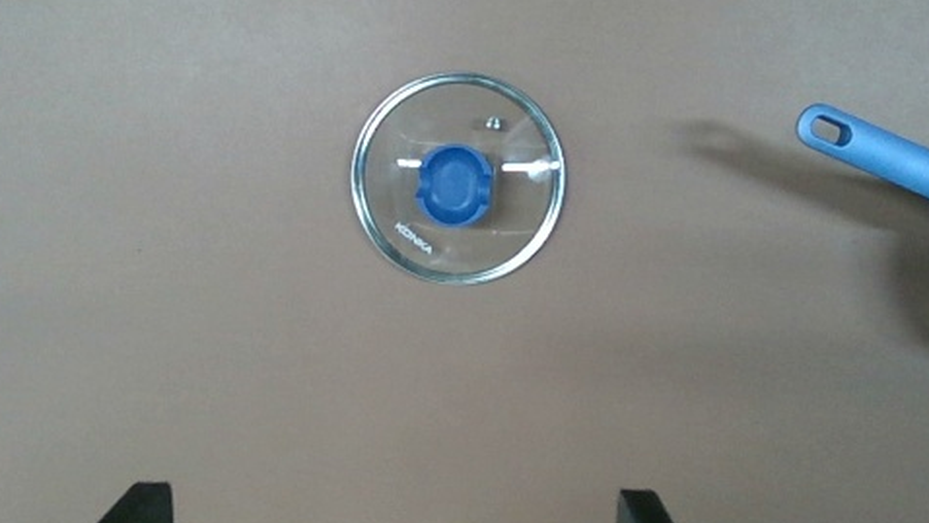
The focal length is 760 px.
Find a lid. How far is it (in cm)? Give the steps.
Pixel: (461, 175)
Opposite edges: (352, 178), (564, 178)
Size in the image = 564 − 352 = 212 px
Real size ≈ 17.2 cm
Depth = focal length × real size ÷ size in the image = 760 × 17.2 ÷ 212 = 61.7 cm
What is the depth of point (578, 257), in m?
0.62
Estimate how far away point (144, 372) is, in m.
0.66
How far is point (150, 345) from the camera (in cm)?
65.5
